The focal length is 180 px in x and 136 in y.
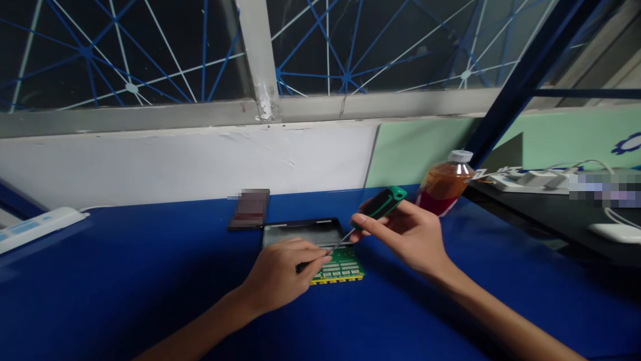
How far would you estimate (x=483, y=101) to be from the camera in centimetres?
53.7

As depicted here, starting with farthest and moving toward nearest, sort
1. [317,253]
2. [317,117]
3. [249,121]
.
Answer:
[317,117], [249,121], [317,253]

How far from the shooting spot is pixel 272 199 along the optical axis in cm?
48.5

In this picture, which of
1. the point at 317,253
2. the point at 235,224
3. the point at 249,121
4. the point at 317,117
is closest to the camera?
the point at 317,253

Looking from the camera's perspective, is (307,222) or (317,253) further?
(307,222)

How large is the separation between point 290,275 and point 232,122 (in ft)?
1.376

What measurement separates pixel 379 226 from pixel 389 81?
0.474m

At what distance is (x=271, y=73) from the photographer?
0.342m

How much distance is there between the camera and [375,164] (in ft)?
1.570

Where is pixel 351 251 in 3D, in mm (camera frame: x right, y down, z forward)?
(49, 157, 308)

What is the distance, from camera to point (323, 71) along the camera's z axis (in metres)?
0.403

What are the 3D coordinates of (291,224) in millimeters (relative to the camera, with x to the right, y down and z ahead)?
(-61, 117, 356)

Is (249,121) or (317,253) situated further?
(249,121)

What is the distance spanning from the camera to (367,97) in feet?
1.513

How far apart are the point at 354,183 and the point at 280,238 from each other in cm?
28.8

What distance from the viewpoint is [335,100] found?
0.445 metres

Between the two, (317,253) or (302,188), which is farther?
(302,188)

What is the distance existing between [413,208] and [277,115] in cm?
37.3

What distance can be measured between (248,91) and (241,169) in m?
0.236

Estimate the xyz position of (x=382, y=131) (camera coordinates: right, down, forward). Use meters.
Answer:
(0.137, -0.144, 0.410)

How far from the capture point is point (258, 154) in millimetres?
393

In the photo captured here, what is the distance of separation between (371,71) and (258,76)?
0.888 feet

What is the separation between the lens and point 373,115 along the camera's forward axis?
48.6cm
